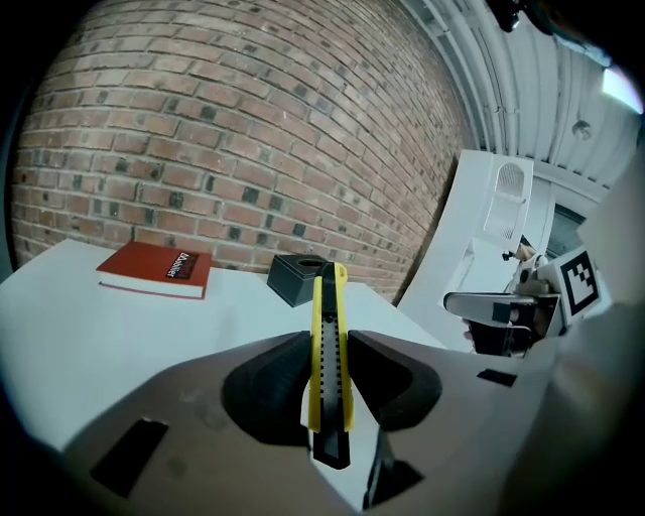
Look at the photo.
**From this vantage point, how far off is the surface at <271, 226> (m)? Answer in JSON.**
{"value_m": 0.442}

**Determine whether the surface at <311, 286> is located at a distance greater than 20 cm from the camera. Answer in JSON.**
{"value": true}

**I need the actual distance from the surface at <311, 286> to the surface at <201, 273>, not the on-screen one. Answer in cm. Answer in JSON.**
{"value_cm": 26.6}

